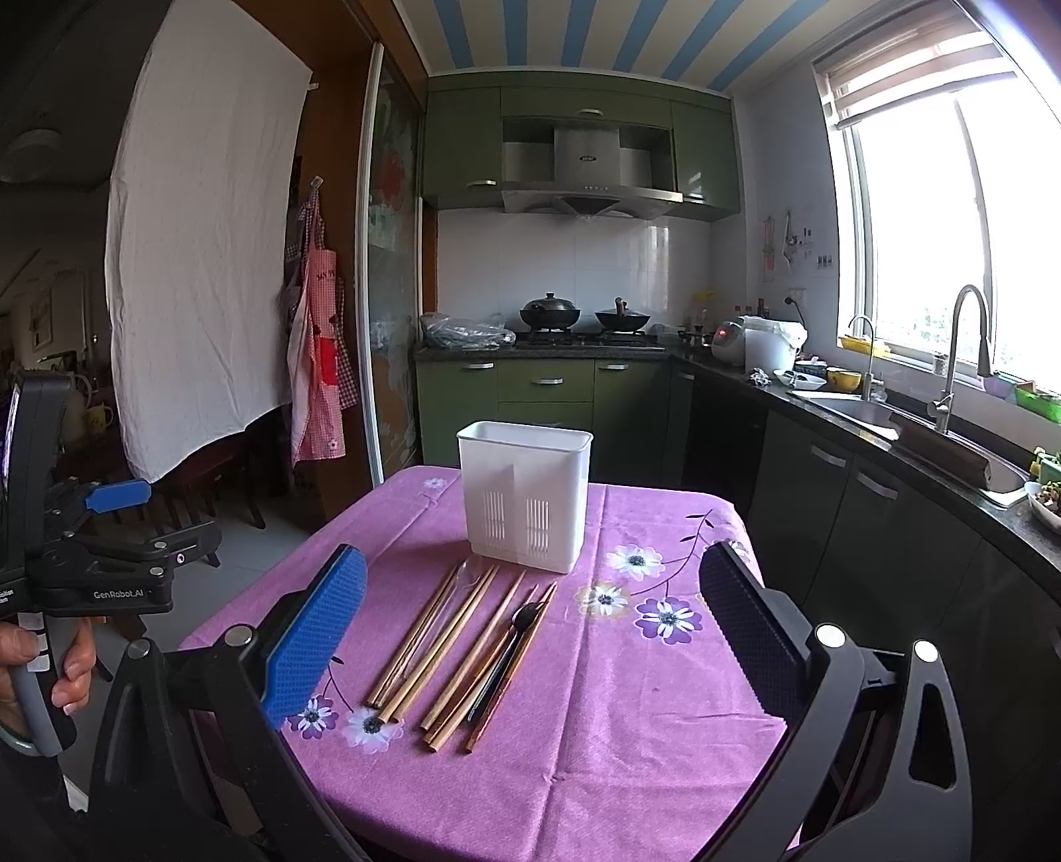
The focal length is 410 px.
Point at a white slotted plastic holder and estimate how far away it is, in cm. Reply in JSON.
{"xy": [524, 477], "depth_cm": 42.9}
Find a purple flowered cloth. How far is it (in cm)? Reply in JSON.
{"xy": [628, 735], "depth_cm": 24.8}
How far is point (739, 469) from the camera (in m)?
1.268
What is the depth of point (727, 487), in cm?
137.2
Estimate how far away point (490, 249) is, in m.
2.252
